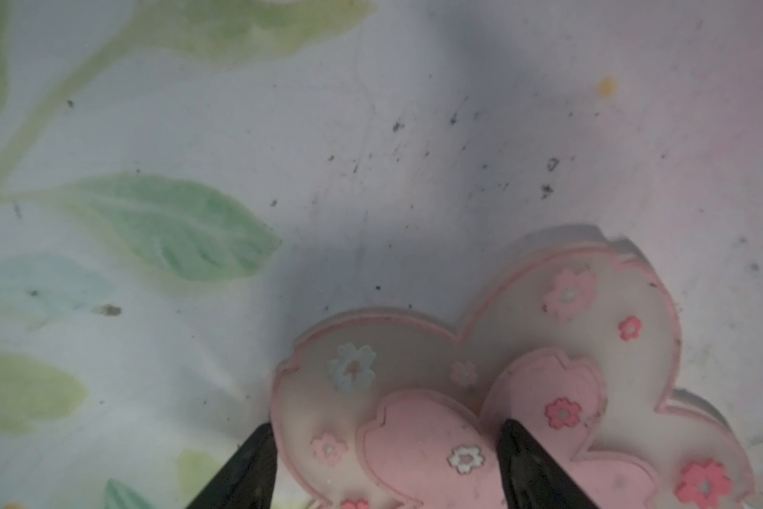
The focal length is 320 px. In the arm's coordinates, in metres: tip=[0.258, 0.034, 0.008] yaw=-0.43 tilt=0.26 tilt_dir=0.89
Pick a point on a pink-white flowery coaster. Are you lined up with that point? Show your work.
Pink-white flowery coaster: pixel (435, 437)
Going straight down, the gripper lands at: (384, 431)
Error right in the image ≈ 0.015 m
Error up in the image ≈ -0.003 m
Image right, in the arm's axes = (cos(yaw), sin(yaw)) = (cos(-0.43), sin(-0.43)) = (0.909, -0.417)
Image up, in the arm's axes = (-sin(yaw), cos(yaw)) = (0.417, 0.909)
Move = error right * image right + error up * image up = 0.015 * (0.909, -0.417) + (-0.003) * (0.417, 0.909) = (0.012, -0.009) m
New position = tip + move = (0.258, 0.034) + (0.012, -0.009) = (0.270, 0.025) m
Length of the move = sqrt(0.012^2 + (-0.009)^2) = 0.015 m
Lined up (within 0.02 m)? 0.015 < 0.02, so yes
